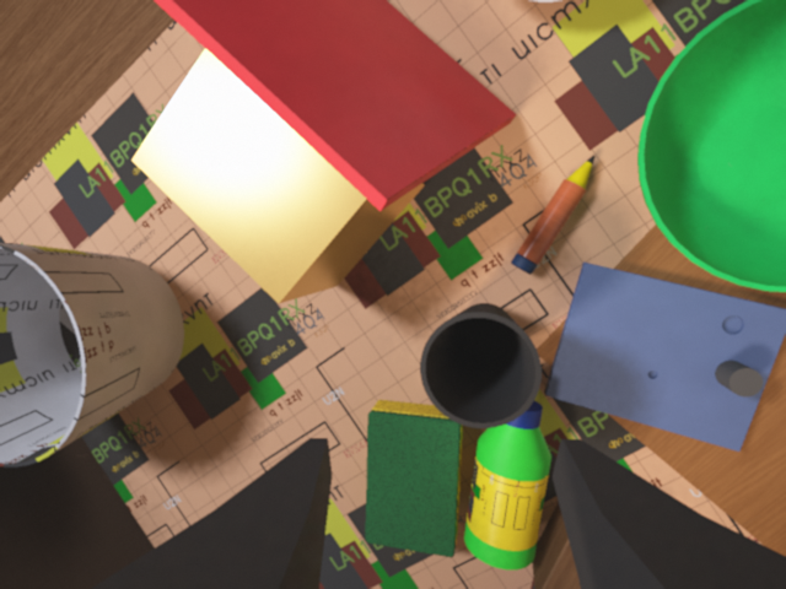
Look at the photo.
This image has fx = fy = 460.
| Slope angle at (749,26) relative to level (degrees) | 64 |
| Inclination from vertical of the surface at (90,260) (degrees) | 8 |
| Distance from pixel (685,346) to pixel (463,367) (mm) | 153 |
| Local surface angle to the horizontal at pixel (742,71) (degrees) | 36 |
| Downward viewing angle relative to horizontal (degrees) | 76 |
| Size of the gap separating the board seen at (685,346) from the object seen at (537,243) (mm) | 27 |
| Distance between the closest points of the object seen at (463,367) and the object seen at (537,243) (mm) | 31 |
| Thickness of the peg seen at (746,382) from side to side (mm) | 19 |
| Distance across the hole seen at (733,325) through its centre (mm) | 13 |
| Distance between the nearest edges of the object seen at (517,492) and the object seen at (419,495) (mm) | 7 |
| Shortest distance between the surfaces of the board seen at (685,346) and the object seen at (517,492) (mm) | 10 |
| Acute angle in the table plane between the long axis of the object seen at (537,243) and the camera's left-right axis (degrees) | 60 |
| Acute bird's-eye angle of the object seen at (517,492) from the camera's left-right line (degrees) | 84 |
